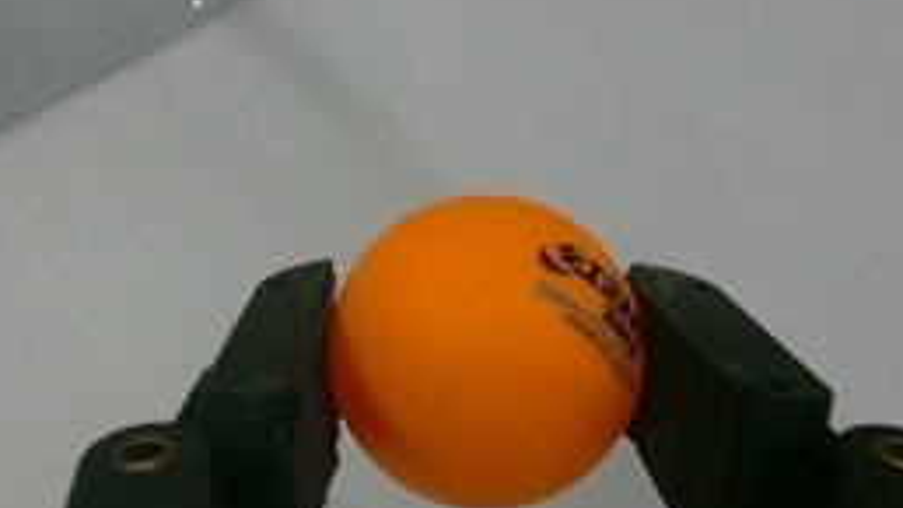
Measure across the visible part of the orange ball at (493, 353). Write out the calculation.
Real span: about 3.5 cm
Opposite edges: (330, 353), (642, 353)
Span in the image = 642 - 330 = 312 px
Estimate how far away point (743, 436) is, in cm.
7.1
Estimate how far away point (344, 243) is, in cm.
21.3
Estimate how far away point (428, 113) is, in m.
0.23
